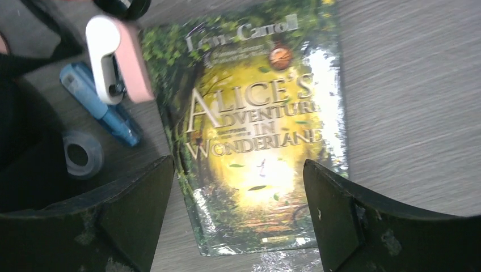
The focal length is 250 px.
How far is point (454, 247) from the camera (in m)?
0.049
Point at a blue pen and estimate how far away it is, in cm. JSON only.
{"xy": [110, 115], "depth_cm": 21.2}
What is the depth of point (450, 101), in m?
0.196
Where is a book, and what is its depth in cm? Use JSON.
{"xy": [243, 62], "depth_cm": 18.7}
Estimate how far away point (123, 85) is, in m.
0.195
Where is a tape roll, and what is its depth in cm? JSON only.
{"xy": [75, 138], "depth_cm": 23.1}
